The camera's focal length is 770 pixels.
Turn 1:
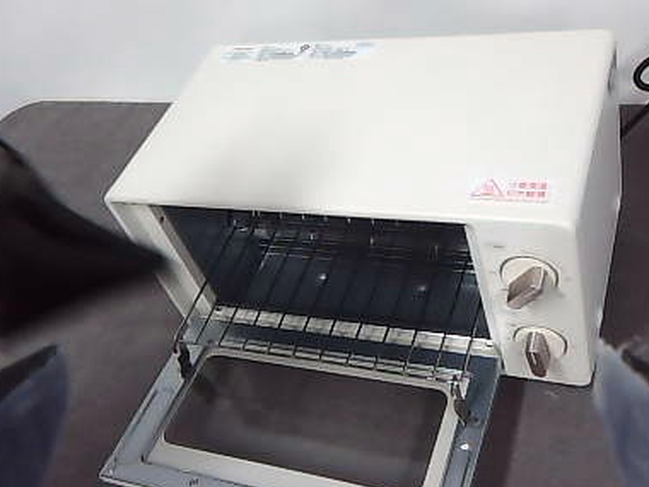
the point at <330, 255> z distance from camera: 0.74 meters.
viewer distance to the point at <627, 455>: 0.12 meters.
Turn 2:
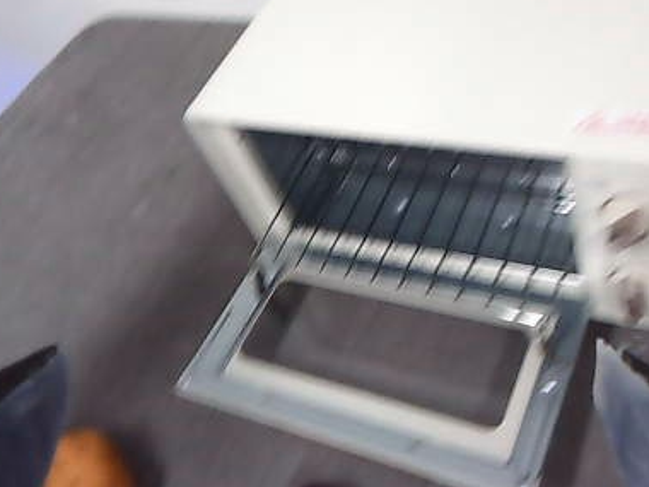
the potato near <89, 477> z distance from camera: 0.59 meters.
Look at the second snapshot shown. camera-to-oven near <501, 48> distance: 0.52 meters.
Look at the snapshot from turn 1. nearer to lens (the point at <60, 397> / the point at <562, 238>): The point at <60, 397>.
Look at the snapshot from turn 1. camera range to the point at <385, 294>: 0.68 meters.
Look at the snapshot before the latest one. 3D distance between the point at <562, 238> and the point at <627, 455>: 0.36 meters.
